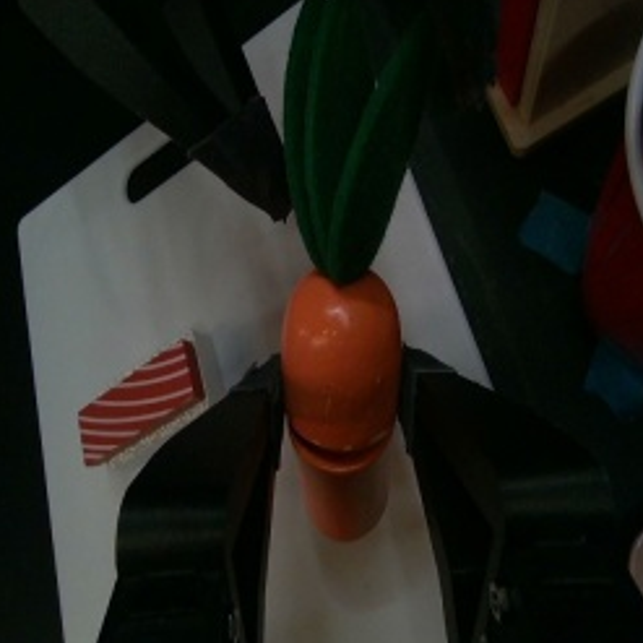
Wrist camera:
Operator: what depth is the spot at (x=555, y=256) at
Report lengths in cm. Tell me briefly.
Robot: The spot at (x=555, y=256) has a depth from the camera of 20.1 centimetres.
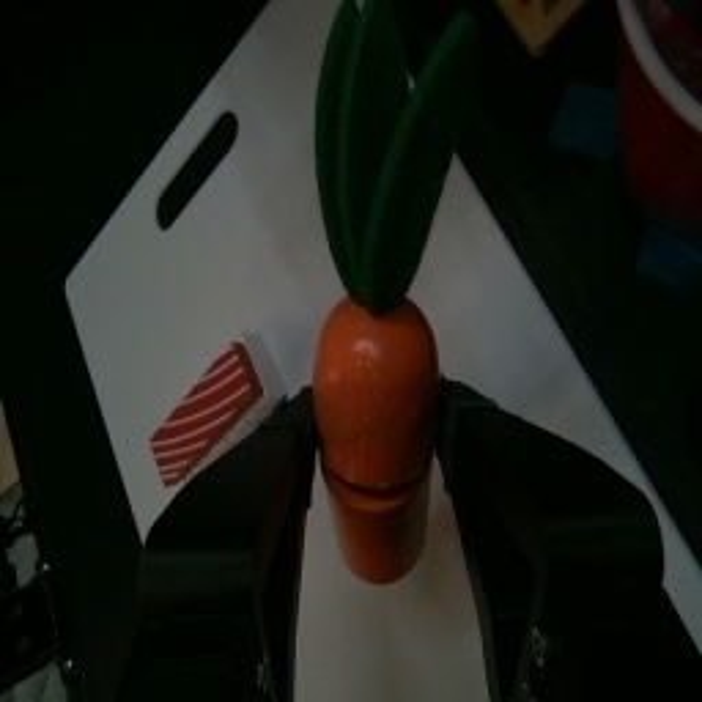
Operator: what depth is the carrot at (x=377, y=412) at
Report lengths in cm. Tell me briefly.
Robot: The carrot at (x=377, y=412) has a depth from the camera of 10.9 centimetres.
